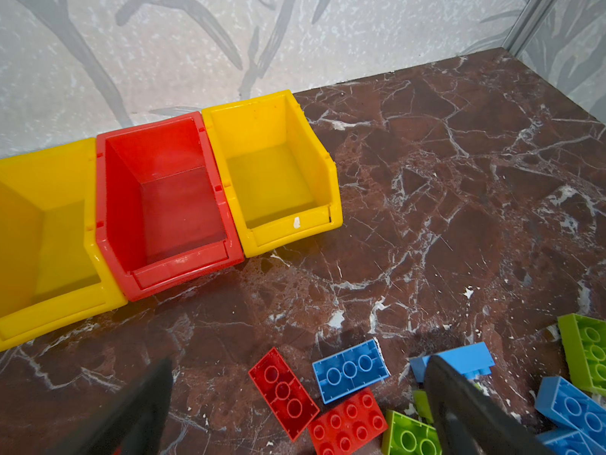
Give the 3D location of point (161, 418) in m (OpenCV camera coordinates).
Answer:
(-0.049, 0.062, 0.087)

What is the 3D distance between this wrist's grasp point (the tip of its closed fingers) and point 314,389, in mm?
182

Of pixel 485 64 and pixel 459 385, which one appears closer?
pixel 459 385

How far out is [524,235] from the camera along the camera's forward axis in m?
0.338

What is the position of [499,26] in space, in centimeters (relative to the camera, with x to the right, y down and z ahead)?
(41.3, -39.6, 54.5)

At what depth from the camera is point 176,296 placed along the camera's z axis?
28.4 cm

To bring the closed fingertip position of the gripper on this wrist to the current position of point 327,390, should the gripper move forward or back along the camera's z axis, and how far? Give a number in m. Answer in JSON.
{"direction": "forward", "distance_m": 0.138}

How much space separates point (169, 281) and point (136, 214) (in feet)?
0.350

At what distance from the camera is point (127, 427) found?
0.233 ft

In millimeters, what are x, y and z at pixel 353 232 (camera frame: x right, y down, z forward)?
(64, 7, 331)

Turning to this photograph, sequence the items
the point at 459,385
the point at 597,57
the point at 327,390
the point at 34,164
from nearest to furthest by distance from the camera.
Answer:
the point at 459,385 → the point at 327,390 → the point at 34,164 → the point at 597,57

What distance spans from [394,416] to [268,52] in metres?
0.490

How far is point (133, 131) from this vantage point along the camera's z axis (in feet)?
0.971

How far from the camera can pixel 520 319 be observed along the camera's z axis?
0.945ft

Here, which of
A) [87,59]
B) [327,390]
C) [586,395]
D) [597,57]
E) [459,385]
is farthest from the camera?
[597,57]

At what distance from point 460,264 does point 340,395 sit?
20.5 centimetres

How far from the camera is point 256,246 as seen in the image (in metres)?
0.276

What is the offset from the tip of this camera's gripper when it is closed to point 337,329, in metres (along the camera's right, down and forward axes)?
(0.039, 0.051, 0.180)

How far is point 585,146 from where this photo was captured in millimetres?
422

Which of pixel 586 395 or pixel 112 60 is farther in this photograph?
pixel 112 60

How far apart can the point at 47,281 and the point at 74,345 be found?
8.4 centimetres

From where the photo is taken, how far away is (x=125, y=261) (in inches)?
9.71

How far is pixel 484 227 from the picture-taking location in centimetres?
34.2

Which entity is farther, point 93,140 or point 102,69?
point 102,69

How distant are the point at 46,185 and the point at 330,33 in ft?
1.525

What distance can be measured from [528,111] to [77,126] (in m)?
0.766

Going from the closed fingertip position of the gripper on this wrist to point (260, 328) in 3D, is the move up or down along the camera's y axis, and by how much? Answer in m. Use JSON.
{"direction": "down", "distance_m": 0.050}
